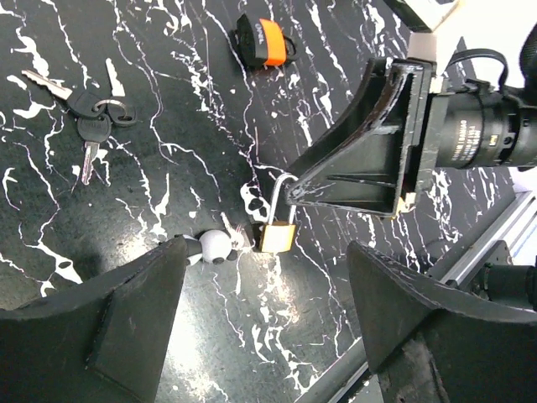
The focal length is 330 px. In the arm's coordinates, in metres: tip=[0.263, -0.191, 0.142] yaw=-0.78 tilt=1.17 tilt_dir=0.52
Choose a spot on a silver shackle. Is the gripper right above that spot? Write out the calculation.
Silver shackle: pixel (273, 204)
Spot straight below the gripper: (175, 258)
Gap right in the image ≈ 0.087 m
Gap up in the image ≈ 0.054 m
Image right, in the arm's axes = (cos(yaw), sin(yaw)) = (cos(-0.78), sin(-0.78)) = (0.711, -0.703)
Image up, in the arm's axes = (-sin(yaw), cos(yaw)) = (0.703, 0.711)
Move = gap right × image right + gap up × image up = 0.087 × (0.711, -0.703) + 0.054 × (0.703, 0.711) = (0.100, -0.023) m
Target = tip + move = (0.263, -0.191) + (0.100, -0.023) = (0.363, -0.214) m
Length of the move = √(0.100² + (-0.023)²) = 0.103 m
Lined up (within 0.02 m)? 0.103 ≥ 0.02, so no
